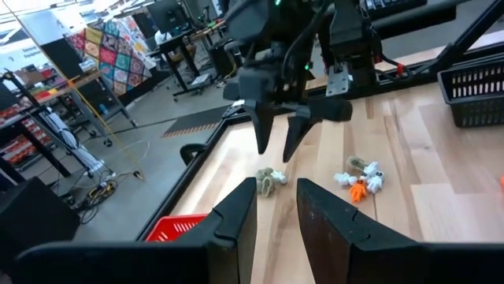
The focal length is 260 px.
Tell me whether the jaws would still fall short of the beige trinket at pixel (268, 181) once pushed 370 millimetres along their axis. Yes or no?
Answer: No
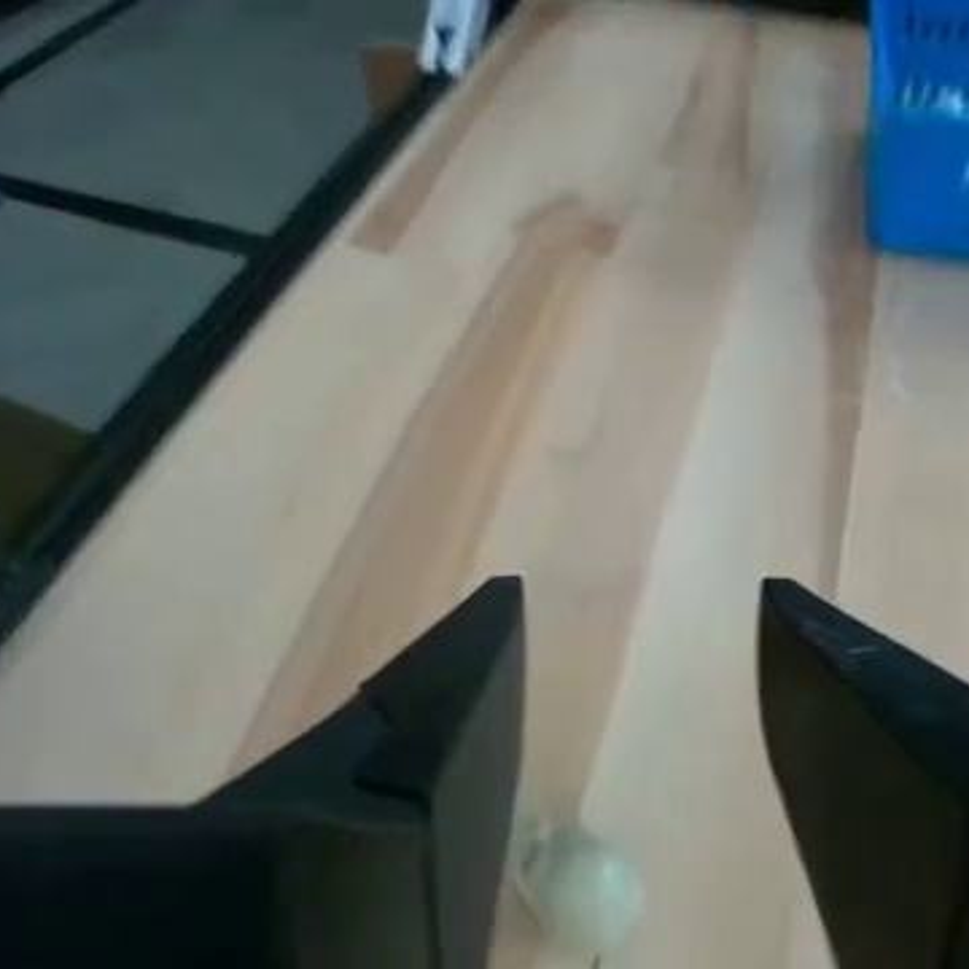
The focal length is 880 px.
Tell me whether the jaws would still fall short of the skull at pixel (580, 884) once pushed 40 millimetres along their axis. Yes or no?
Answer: No
